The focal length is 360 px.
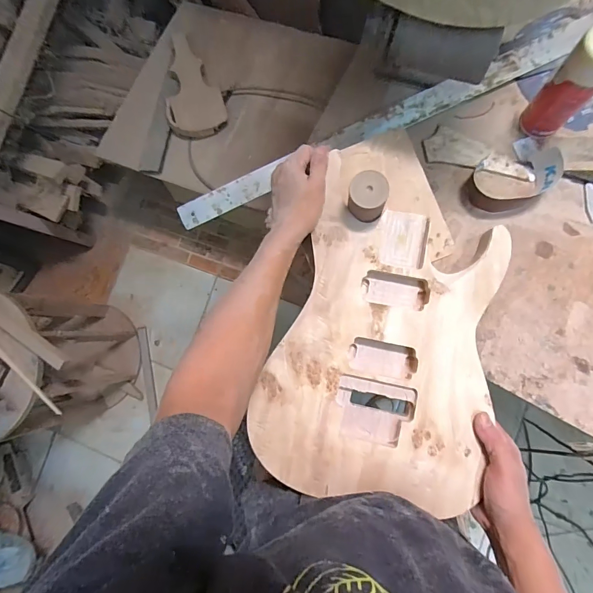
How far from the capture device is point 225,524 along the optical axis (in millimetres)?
237

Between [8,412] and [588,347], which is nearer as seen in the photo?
[588,347]

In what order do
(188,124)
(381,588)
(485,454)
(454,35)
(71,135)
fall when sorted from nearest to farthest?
1. (381,588)
2. (454,35)
3. (485,454)
4. (188,124)
5. (71,135)

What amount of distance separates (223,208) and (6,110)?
2.581 feet

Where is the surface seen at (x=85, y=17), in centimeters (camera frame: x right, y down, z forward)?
(-70.1, -92.6, 120.3)

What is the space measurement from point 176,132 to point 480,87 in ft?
2.691

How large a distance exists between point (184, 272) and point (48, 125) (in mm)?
644

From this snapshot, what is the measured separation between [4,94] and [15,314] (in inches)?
23.32

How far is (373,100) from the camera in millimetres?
671

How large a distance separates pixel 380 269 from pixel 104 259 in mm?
1387

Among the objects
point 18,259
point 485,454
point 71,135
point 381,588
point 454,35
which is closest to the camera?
point 381,588

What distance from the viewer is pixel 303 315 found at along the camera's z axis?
18.48 inches

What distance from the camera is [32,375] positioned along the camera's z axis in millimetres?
922

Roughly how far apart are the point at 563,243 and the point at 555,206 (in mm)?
64

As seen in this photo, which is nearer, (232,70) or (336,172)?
(336,172)

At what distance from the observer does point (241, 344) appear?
14.28 inches

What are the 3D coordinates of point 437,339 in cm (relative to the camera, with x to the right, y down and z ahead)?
(17.4, 5.3, 44.7)

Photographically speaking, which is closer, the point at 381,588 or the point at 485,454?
the point at 381,588

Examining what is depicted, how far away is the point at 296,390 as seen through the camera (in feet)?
1.500

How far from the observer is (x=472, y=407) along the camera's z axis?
1.436 feet

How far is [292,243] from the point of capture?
0.444 m

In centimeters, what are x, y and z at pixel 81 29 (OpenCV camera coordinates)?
(-71.2, -88.5, 120.1)

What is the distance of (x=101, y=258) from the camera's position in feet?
4.916
